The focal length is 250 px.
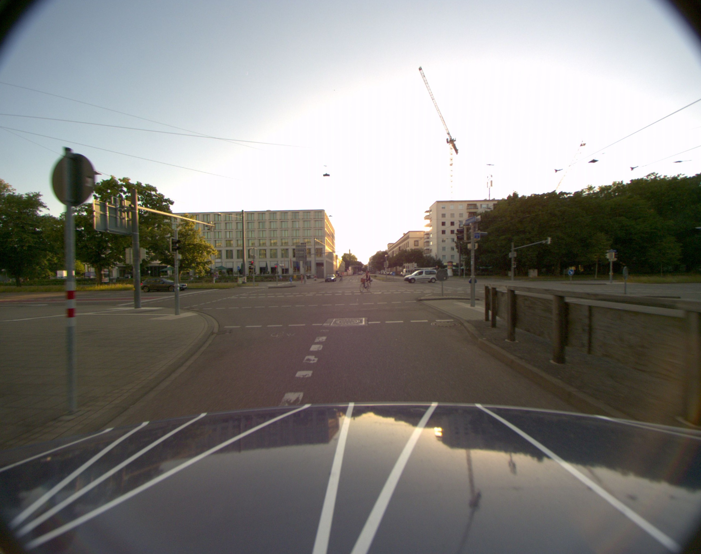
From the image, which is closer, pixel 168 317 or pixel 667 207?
pixel 168 317

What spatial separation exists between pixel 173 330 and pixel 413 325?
7.38 metres

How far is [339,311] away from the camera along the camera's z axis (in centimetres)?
1084

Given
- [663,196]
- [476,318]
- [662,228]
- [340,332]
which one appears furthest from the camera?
[663,196]

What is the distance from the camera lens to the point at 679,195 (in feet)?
145

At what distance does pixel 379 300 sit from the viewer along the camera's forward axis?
14068 mm

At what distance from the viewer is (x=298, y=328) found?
25.4 feet

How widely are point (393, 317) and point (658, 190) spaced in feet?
250

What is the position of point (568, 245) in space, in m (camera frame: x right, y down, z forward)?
(41.52, -6.59, 47.08)

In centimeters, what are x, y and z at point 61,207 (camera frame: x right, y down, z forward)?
(-314, -78, 266)

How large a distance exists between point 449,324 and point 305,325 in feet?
14.8

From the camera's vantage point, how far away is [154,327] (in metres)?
8.14

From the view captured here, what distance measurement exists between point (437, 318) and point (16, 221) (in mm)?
64519

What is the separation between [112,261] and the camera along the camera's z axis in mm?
38706

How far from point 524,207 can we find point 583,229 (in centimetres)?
951

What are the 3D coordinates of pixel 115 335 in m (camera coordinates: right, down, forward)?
(-6.66, 1.57, 6.94)

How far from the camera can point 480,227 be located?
53.4m

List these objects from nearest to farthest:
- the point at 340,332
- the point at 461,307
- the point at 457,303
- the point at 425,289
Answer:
the point at 340,332, the point at 461,307, the point at 457,303, the point at 425,289

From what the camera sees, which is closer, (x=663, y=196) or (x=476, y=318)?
(x=476, y=318)

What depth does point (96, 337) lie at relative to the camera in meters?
6.60

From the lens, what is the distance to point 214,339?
678cm

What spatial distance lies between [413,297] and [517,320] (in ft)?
33.8

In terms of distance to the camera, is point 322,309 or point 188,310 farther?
point 188,310
